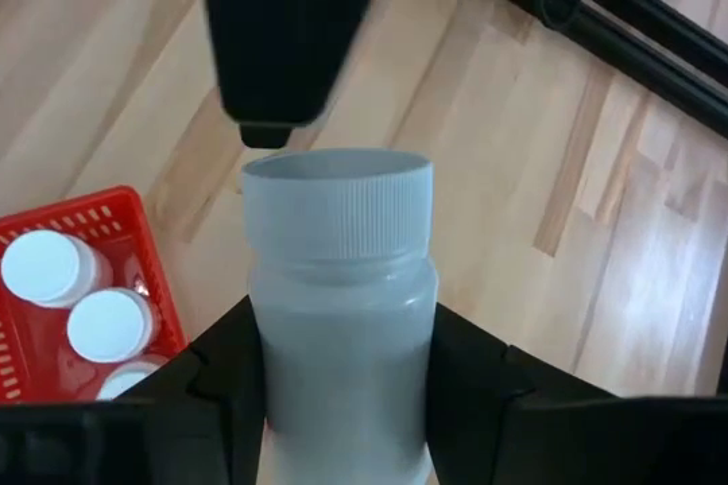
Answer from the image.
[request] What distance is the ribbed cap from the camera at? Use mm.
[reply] The depth is 70 millimeters.
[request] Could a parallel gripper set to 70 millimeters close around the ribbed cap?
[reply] Yes.
